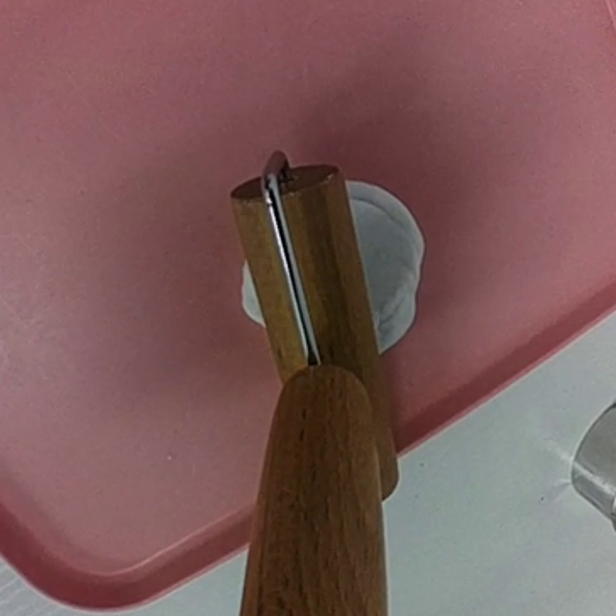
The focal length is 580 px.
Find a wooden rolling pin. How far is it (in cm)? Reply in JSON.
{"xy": [312, 613], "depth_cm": 8.6}
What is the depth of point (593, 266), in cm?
21.8
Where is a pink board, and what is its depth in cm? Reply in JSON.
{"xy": [22, 134], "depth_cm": 14.6}
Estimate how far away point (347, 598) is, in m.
0.090
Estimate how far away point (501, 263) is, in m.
0.205
